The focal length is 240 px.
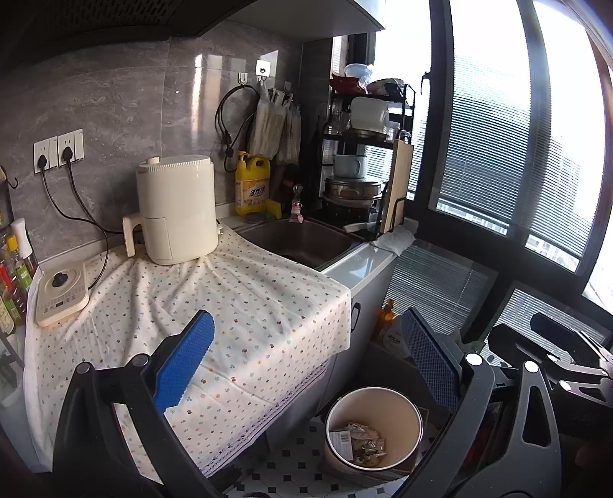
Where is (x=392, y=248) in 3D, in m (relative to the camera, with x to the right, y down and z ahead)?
(0.280, 0.010, 0.728)

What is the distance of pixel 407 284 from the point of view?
3.245 feet

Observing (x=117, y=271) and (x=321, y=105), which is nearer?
(x=117, y=271)

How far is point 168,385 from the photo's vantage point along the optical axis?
0.062m

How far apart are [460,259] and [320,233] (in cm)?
57.7

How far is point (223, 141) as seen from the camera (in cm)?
75.6

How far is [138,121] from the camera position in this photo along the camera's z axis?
0.496 m

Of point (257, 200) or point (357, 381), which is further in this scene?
point (357, 381)

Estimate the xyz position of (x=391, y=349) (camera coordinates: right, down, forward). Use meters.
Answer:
(0.405, 0.495, 0.992)

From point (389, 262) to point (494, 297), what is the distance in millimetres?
528

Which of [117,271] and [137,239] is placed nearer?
[117,271]

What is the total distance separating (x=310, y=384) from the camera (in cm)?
56.9

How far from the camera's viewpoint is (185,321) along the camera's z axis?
0.384m

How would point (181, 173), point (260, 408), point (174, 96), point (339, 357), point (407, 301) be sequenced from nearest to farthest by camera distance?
point (260, 408) → point (181, 173) → point (174, 96) → point (339, 357) → point (407, 301)

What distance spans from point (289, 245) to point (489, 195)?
802 millimetres

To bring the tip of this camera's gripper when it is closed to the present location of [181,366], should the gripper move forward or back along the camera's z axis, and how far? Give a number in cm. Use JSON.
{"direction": "back", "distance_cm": 5.8}

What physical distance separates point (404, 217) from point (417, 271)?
0.259 metres

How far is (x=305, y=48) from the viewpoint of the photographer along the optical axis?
78.7 cm

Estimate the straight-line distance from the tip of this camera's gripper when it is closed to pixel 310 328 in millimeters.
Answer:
316

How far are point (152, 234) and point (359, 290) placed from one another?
53.5 cm

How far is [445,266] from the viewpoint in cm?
85.2

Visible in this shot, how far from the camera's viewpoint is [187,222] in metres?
0.516

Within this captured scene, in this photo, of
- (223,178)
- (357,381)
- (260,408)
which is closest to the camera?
(260,408)

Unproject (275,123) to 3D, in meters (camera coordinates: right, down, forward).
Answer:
(-0.115, -0.459, 0.800)

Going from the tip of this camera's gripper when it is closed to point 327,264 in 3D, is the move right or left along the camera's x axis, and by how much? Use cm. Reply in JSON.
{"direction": "right", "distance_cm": 5.6}

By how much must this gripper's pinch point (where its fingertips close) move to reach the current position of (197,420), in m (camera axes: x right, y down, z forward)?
(-0.161, 0.225, 0.119)

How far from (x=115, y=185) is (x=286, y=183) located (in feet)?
2.210
